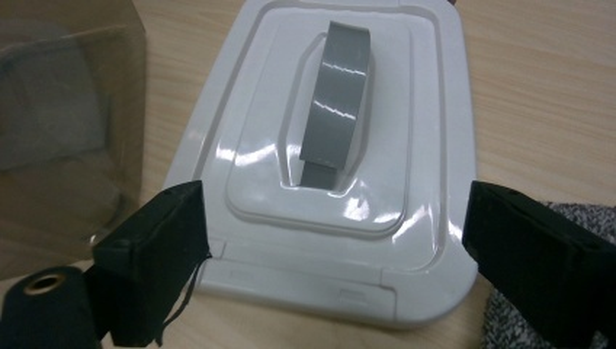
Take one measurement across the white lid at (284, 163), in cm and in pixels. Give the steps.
Physical span ≈ 17.5 cm
Endpoints: (171, 165), (474, 162)
Apparent span = sqrt((474 - 171)^2 + (165 - 162)^2) = 303 px
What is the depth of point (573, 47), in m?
0.225
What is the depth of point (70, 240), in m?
0.176
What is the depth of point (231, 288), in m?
0.151
